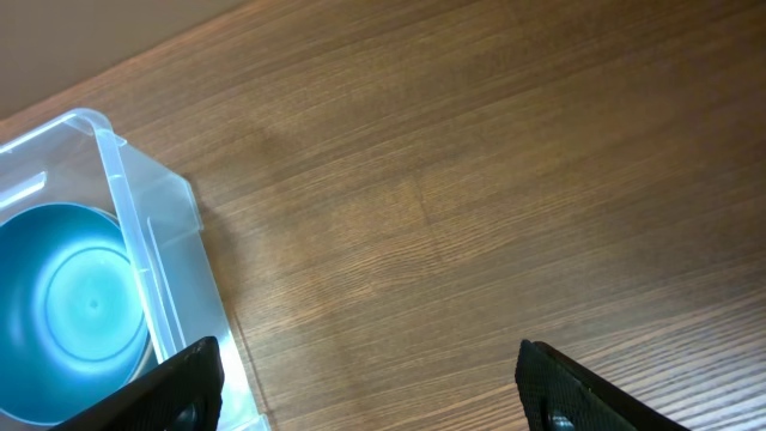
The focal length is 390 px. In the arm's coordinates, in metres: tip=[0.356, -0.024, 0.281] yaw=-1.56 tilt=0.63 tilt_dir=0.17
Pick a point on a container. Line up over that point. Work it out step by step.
Container: at (70, 163)
Spot straight below the gripper: (416, 306)
Error right in the picture ~ -0.315 m
Error up in the picture ~ 0.128 m
Picture right, in the arm's axes = (cos(yaw), sin(yaw)) = (cos(-1.56), sin(-1.56)) = (0.011, -1.000)
Picture up, in the arm's axes = (-sin(yaw), cos(yaw)) = (1.000, 0.011)
Move = error right * picture right + error up * picture up = -0.315 * (0.011, -1.000) + 0.128 * (1.000, 0.011) = (0.125, 0.316) m
Target = tip + move = (0.356, -0.024) + (0.125, 0.316) = (0.481, 0.292) m
Length of the move = sqrt(0.125**2 + 0.316**2) = 0.340 m
Already lined up (within 0.02 m)? 0.340 >= 0.02, so no
